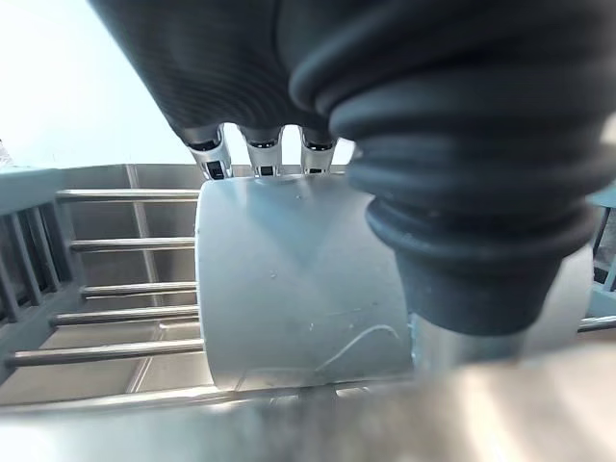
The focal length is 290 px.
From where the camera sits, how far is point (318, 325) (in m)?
0.08

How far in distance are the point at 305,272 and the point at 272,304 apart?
12 mm

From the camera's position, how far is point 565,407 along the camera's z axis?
0.266 ft

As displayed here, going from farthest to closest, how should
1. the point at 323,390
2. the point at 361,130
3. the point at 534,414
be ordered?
the point at 323,390 → the point at 534,414 → the point at 361,130

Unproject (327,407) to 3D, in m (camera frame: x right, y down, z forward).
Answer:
(0.003, 0.052, 0.089)

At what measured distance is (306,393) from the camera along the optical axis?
9.3cm

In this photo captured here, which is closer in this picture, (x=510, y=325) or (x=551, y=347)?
(x=510, y=325)

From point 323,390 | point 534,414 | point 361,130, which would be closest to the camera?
point 361,130

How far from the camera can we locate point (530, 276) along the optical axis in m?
0.06

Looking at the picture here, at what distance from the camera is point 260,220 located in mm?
84

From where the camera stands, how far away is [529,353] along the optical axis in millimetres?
90

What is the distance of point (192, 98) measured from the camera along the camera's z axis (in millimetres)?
77

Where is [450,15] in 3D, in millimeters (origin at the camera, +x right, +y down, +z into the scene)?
(19, -33, 43)

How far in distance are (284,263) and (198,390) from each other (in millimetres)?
43

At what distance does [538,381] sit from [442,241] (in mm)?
65

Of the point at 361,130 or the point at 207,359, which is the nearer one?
the point at 361,130

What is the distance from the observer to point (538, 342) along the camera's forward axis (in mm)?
90

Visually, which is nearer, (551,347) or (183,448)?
(183,448)

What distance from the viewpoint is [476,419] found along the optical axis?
3.09 inches

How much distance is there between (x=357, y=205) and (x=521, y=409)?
0.237 feet

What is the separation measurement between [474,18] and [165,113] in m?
0.08

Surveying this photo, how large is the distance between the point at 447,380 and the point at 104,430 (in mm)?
88

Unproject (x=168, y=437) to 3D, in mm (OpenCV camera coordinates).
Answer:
(-34, 45, 66)
